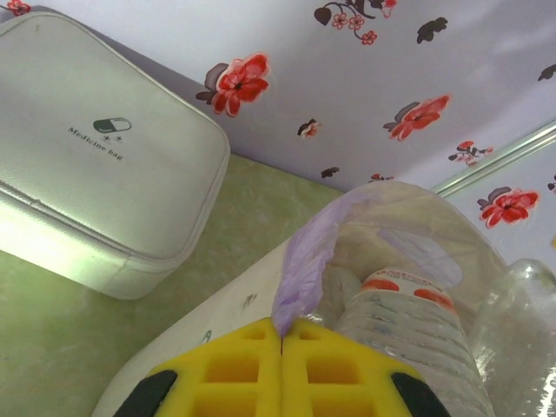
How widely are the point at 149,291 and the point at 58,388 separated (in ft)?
0.365

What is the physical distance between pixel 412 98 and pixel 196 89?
1.163ft

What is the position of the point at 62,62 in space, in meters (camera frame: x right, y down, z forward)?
(-0.220, -0.149, 0.344)

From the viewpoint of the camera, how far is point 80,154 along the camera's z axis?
1.016 ft

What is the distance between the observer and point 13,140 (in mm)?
279

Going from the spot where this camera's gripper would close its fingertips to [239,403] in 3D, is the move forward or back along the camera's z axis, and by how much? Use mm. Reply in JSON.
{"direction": "back", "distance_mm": 37}

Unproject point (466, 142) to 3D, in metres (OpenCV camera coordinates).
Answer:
(0.392, -0.138, 0.707)

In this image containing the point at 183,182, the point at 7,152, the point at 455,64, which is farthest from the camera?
the point at 455,64

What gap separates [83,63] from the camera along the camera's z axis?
0.359m

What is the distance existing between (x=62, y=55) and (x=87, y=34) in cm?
4.9

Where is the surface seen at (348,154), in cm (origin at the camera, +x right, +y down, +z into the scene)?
(14.0, -10.7, 67.5)

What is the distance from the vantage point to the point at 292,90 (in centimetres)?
51.7

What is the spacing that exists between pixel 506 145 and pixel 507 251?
9.12 inches

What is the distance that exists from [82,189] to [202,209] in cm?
11.7

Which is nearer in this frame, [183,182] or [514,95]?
[183,182]

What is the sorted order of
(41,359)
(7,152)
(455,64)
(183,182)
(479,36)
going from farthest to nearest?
(455,64) → (479,36) → (183,182) → (41,359) → (7,152)

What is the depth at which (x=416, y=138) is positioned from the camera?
0.669 metres

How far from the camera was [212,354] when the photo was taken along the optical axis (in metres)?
0.070

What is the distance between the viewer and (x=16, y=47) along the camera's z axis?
12.57 inches

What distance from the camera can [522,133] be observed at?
71.5 cm

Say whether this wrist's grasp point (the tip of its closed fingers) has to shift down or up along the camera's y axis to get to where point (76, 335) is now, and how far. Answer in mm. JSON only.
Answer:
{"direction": "down", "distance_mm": 91}

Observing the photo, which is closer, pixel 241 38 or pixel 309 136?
pixel 241 38

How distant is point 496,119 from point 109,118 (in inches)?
26.77

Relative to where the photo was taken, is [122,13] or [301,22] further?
[301,22]

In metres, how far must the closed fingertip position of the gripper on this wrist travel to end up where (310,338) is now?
0.017

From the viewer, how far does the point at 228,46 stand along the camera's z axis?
43.8 cm

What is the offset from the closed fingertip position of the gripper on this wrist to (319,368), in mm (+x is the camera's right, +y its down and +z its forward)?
(8, 4, -24)
